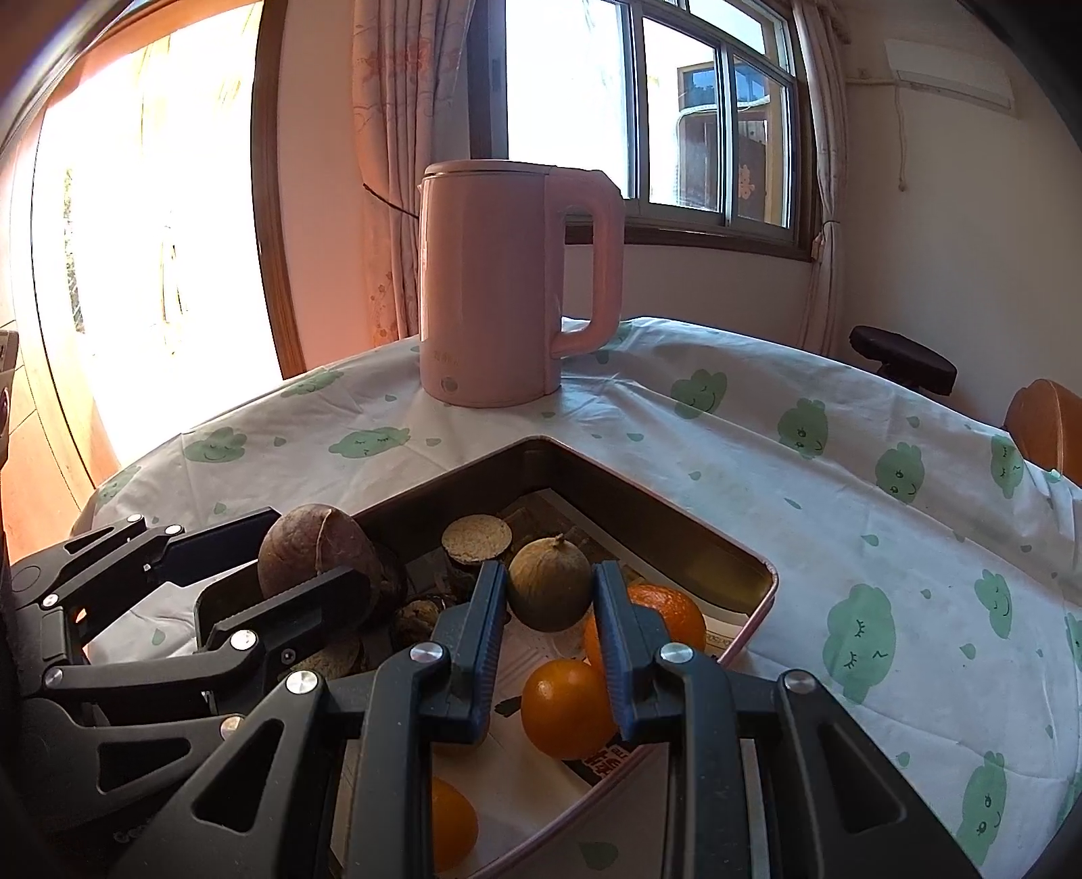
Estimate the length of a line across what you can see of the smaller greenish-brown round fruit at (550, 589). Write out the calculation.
Physical size ≈ 2.8 cm
Edge pixels: (549, 537), (551, 633)
Size in pixels = √((551 - 549)² + (633 - 537)²) = 96 px
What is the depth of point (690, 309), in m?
1.45
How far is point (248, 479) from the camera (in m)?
0.27
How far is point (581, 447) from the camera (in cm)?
30.0
